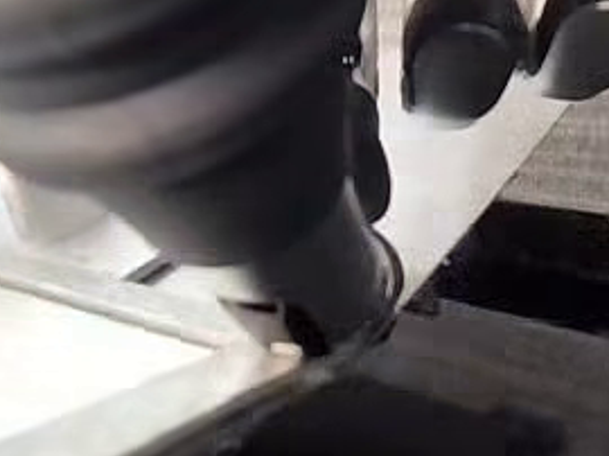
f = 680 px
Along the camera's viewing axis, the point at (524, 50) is 11.9 cm out.
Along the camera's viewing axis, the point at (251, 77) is 6.6 cm out.
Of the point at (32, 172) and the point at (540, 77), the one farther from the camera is the point at (540, 77).
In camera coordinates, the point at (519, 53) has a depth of 11.8 cm.
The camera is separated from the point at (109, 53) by 6.1 cm.
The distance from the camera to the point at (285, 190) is 7.9 cm.
